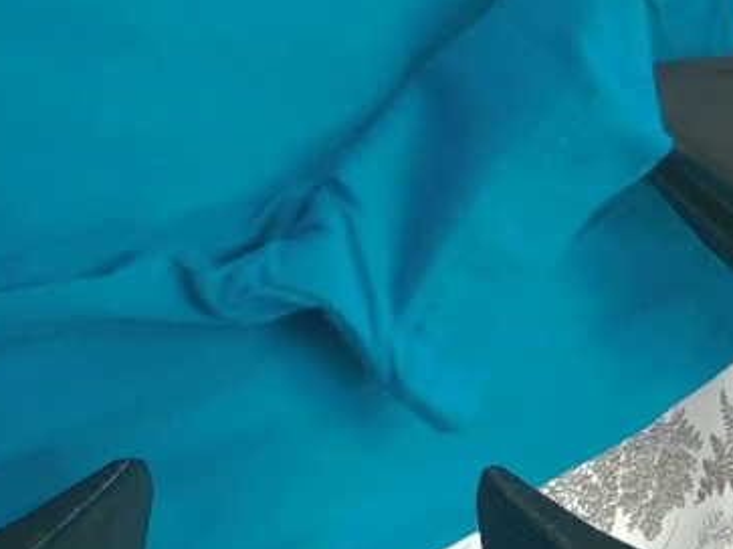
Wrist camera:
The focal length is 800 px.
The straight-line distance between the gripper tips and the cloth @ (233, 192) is 72 millimetres.
